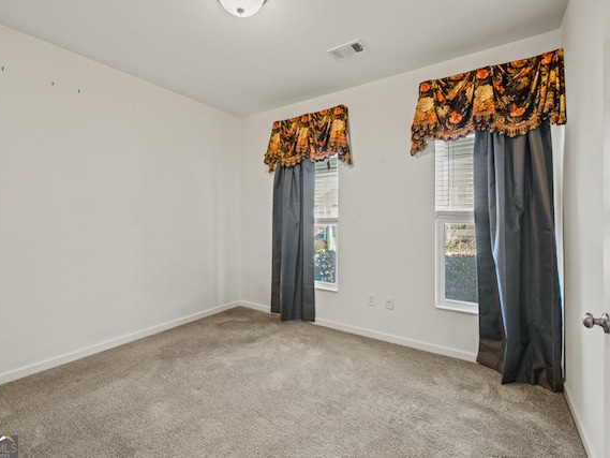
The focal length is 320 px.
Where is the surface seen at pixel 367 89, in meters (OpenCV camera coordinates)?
(0.61, -1.39, 3.18)

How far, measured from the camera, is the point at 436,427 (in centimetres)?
183

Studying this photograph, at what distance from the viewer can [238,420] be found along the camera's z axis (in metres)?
1.85

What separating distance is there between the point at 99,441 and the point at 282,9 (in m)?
2.76

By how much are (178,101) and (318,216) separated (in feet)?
6.53

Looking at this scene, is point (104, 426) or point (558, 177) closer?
point (104, 426)

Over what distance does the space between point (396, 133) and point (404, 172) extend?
1.24 feet

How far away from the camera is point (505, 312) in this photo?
2.35 m

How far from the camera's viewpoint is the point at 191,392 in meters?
2.14

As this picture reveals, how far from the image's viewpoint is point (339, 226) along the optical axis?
337 cm

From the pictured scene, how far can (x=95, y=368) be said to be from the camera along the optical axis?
2445mm

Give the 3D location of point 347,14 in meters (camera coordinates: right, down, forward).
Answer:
(0.28, -1.44, 2.14)

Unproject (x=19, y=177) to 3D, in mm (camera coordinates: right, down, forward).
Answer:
(-2111, -381, 2261)

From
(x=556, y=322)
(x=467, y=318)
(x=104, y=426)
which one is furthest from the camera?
(x=467, y=318)

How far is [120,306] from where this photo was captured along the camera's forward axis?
9.54ft

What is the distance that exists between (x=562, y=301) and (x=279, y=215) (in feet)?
8.73

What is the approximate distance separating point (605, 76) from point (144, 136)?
3299mm

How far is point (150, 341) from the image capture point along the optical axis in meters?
3.00

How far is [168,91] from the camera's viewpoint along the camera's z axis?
3.30 m

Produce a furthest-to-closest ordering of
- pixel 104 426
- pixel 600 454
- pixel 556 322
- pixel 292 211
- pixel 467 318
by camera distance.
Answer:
1. pixel 292 211
2. pixel 467 318
3. pixel 556 322
4. pixel 104 426
5. pixel 600 454

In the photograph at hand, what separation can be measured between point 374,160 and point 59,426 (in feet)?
10.1

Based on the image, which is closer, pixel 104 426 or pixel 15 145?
pixel 104 426
